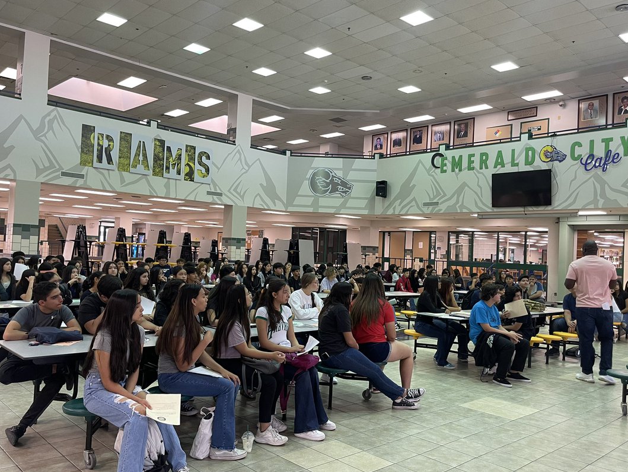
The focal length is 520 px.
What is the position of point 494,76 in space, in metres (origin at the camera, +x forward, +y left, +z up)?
(15.58, -5.38, 4.75)

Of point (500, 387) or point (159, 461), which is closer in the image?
point (159, 461)

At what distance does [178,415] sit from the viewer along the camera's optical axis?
10.6 ft

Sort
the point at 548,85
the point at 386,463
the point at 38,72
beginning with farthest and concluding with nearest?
the point at 548,85 → the point at 38,72 → the point at 386,463

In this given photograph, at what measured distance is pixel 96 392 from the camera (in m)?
3.40

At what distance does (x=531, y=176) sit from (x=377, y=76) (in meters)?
5.65

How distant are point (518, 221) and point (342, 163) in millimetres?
6675

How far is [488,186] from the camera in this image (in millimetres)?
17144

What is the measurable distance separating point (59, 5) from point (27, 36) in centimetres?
202

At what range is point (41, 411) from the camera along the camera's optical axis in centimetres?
398

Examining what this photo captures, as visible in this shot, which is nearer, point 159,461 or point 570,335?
point 159,461

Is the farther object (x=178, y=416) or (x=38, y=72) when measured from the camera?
(x=38, y=72)

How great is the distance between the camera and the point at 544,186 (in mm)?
15916

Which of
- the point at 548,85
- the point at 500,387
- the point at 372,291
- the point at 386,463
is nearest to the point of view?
the point at 386,463

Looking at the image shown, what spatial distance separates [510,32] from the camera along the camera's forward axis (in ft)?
40.7

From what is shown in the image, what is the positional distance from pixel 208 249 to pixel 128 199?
3255 mm

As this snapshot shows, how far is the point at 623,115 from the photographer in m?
16.3

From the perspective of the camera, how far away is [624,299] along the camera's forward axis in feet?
35.5

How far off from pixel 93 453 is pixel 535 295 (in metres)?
9.67

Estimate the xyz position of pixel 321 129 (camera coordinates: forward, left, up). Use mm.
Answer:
(22263, -326, 4558)

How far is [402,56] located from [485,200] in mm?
5802

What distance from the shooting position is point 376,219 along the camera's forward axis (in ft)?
74.4

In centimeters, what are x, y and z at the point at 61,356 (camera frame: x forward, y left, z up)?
(385, 188, -89)
